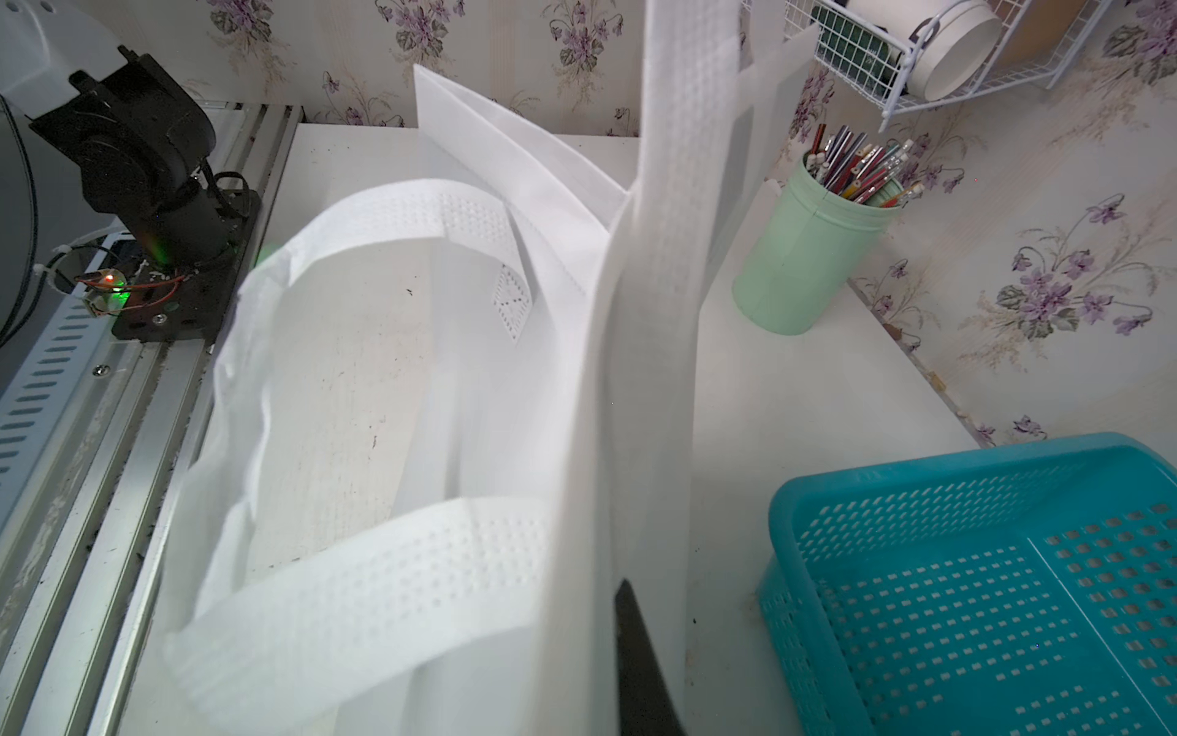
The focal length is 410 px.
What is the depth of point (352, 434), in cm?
33.2
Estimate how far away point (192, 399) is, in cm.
33.6
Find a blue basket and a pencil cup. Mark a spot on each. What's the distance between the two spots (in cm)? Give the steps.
Blue basket: at (970, 584), depth ≈ 34.0 cm
Pencil cup: at (823, 231), depth ≈ 38.7 cm
Gap in the image plane ≈ 30.2 cm
Depth gap = 38.7 - 34.0 = 4.7 cm
Distance = √(gap in the image plane² + depth gap²) = √(30.2² + 4.7²) = 30.6 cm
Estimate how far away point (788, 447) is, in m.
0.392
